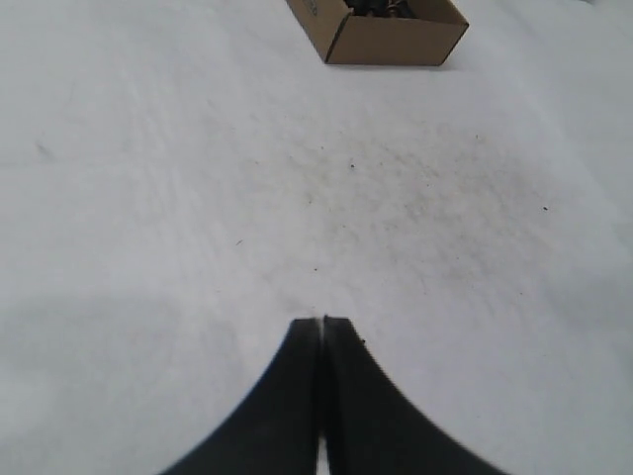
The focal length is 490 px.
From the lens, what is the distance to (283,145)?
0.358m

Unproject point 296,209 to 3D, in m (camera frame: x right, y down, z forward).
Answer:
(-0.014, -0.005, 0.326)

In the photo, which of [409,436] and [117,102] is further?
[117,102]

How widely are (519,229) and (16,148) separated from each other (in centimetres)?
36.0

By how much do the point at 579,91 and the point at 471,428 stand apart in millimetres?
475

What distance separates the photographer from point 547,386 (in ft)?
1.042

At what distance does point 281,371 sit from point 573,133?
1.759ft

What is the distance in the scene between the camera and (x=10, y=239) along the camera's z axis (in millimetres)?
243

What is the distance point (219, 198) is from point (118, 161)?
63mm

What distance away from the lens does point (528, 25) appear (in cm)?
66.3

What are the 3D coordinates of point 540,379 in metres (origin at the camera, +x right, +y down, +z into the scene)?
(0.144, 0.105, 0.319)

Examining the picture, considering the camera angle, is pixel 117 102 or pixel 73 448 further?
pixel 117 102

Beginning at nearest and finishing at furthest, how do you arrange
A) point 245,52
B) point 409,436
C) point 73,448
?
point 409,436
point 73,448
point 245,52

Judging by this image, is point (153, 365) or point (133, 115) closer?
point (153, 365)

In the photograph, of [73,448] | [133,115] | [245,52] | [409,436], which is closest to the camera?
[409,436]

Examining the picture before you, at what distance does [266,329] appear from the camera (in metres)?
0.267

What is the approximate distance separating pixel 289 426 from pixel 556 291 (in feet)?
1.168

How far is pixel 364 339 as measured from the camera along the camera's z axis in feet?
0.940

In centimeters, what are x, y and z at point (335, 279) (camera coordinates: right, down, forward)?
(1.2, 3.9, 30.4)

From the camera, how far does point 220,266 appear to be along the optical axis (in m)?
0.279

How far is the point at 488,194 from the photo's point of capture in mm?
415

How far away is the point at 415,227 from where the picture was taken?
0.360 meters

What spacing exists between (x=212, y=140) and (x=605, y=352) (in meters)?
0.318
